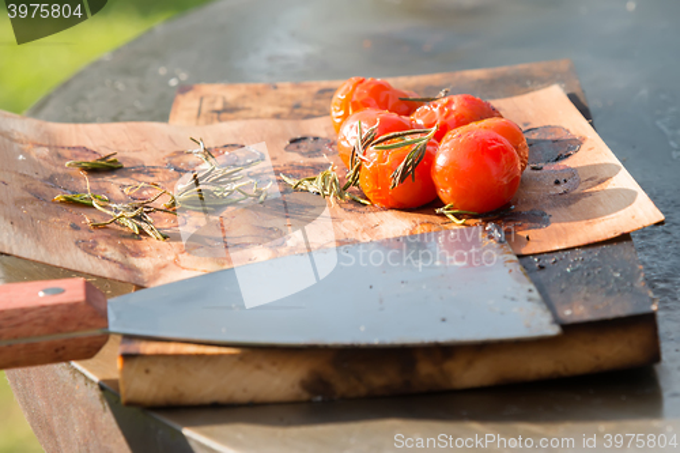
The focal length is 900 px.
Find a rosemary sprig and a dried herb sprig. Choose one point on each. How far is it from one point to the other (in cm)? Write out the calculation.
Rosemary sprig: at (218, 184), depth ≈ 47.8 cm
Dried herb sprig: at (124, 210), depth ≈ 45.3 cm
Difference across the image ≈ 4.6 cm
Depth difference = 47.8 - 45.3 = 2.5 cm
Distance = sqrt(difference across the image^2 + depth difference^2) = sqrt(4.6^2 + 2.5^2) = 5.2 cm
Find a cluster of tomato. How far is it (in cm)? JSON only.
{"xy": [442, 161], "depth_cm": 42.8}
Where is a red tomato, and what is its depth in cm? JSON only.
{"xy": [453, 113], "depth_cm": 46.7}
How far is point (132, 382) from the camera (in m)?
0.369
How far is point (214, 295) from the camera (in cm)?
39.2
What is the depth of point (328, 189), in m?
0.462
